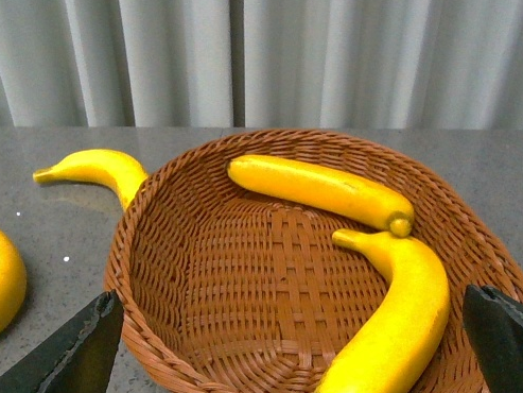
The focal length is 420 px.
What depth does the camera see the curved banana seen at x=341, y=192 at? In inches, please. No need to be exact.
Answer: 15 inches
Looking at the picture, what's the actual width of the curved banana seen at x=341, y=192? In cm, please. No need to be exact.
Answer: 4 centimeters
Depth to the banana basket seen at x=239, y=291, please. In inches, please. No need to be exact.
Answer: 12 inches
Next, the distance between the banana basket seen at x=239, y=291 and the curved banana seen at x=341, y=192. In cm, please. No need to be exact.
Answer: 13 centimeters
